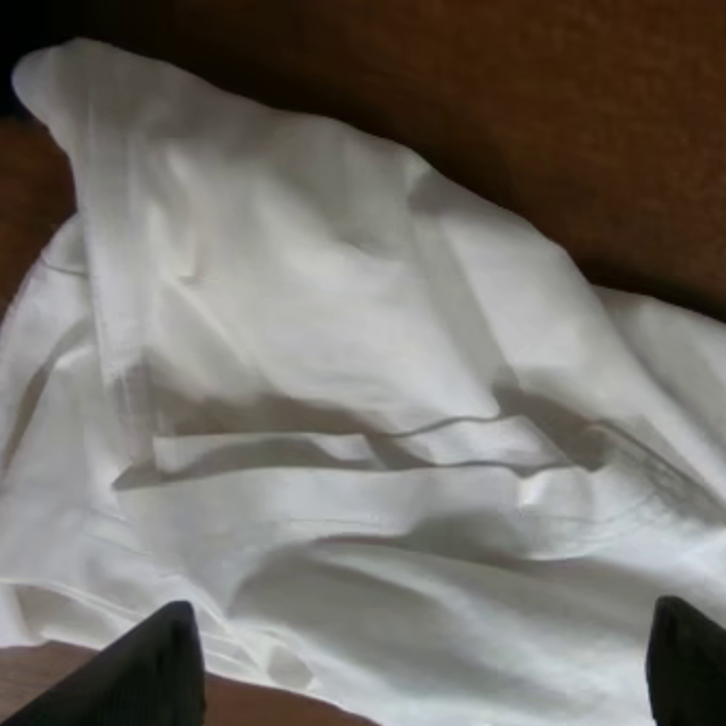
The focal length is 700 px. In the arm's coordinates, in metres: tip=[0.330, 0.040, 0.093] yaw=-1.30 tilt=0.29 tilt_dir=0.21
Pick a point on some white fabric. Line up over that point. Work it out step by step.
White fabric: pixel (334, 429)
Spot straight below the gripper: (422, 461)
Offset right in the image ≈ -0.023 m
Offset up in the image ≈ 0.007 m
Image right, in the arm's axes = (cos(yaw), sin(yaw)) = (cos(-1.30), sin(-1.30)) = (0.267, -0.964)
Image up, in the arm's axes = (-sin(yaw), cos(yaw)) = (0.964, 0.267)
Move = offset right × image right + offset up × image up = -0.023 × (0.267, -0.964) + 0.007 × (0.964, 0.267) = (0.001, 0.024) m
Goal = tip + move = (0.330, 0.040) + (0.001, 0.024) = (0.331, 0.064) m
Distance to move = √(0.001² + 0.024²) = 0.024 m
Lined up already (within 0.02 m)? 0.024 ≥ 0.02, so no
